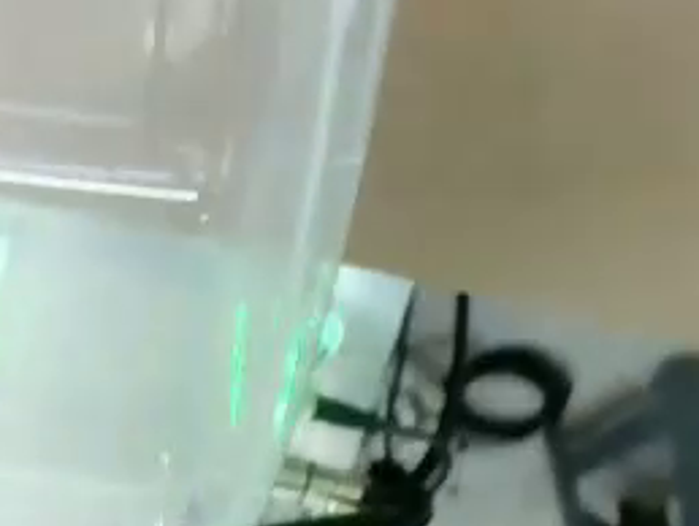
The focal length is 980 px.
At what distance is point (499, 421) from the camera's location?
1.616 m

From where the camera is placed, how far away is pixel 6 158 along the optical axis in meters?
0.261

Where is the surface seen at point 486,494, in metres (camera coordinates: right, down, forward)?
(0.251, 0.418, 1.745)

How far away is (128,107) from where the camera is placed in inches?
9.81

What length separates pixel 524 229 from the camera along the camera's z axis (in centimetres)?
26.6

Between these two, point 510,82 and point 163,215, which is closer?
point 510,82

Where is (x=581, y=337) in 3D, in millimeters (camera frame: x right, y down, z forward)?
(366, 113, 1527)

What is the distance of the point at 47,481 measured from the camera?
21.5cm

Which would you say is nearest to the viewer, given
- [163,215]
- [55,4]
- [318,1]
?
[318,1]

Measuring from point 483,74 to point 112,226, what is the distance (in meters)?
0.112

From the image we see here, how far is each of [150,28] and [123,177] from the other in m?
0.048

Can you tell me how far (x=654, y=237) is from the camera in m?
0.264

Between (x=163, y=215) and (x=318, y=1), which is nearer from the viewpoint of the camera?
(x=318, y=1)

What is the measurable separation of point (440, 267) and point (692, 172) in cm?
7.5

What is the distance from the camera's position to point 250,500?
0.192 m

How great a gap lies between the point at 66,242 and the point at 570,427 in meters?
1.474

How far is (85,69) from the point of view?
0.243 metres

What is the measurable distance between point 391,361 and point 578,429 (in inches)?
48.66

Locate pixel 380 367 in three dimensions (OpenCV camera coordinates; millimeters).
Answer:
(15, 51, 484)

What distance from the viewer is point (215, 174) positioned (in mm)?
262

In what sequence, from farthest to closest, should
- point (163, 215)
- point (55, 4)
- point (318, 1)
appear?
1. point (163, 215)
2. point (55, 4)
3. point (318, 1)

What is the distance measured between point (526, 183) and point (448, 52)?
0.043m
